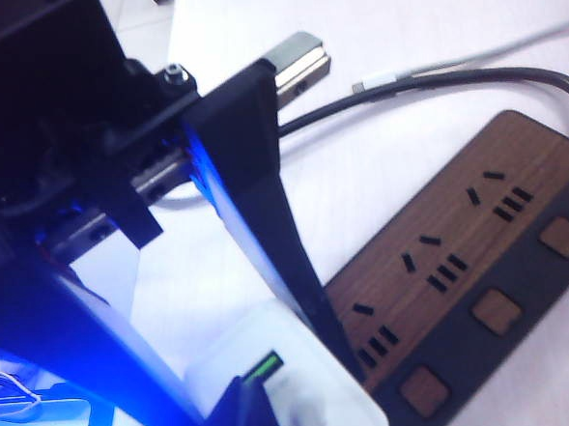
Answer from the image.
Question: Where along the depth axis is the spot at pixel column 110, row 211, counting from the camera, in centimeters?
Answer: Somewhere near 12.9 cm.

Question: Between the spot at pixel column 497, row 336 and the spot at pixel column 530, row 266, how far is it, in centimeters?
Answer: Close to 3.3 cm.

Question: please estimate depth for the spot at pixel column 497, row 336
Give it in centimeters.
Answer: It's roughly 17.3 cm from the lens.

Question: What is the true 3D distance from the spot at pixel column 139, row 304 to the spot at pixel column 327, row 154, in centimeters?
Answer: My estimate is 14.3 cm.

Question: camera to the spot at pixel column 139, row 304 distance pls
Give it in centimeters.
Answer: 25.7 cm, roughly.

